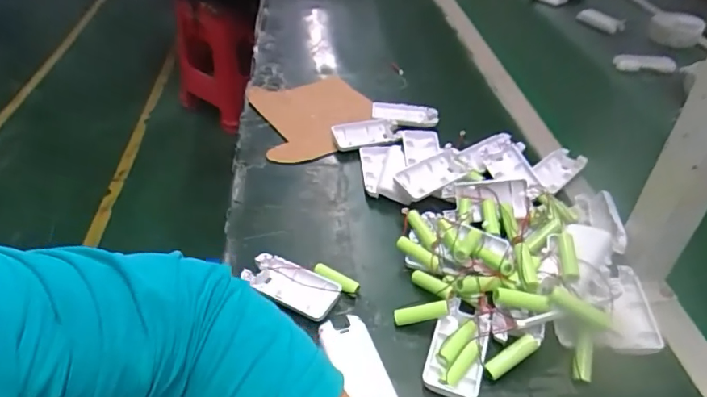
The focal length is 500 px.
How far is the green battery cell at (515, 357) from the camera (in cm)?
41.0
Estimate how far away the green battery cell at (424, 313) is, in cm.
44.9
